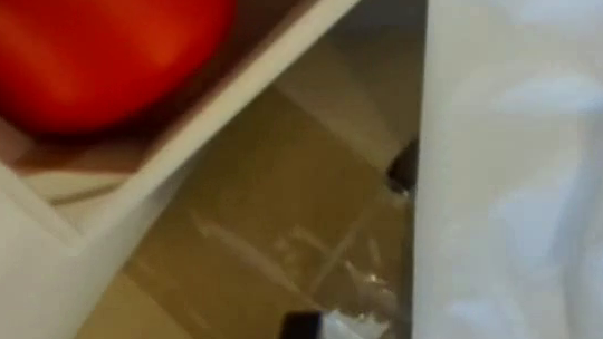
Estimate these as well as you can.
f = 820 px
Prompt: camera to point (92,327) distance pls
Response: Close to 17.8 cm.

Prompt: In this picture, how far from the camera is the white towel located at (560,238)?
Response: I'd estimate 16.0 cm.

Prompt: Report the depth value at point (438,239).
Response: Maybe 15.9 cm.

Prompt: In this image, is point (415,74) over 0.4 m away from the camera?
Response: Nope

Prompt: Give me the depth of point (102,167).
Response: Its depth is about 15.7 cm.

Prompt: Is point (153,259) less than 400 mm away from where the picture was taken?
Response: Yep

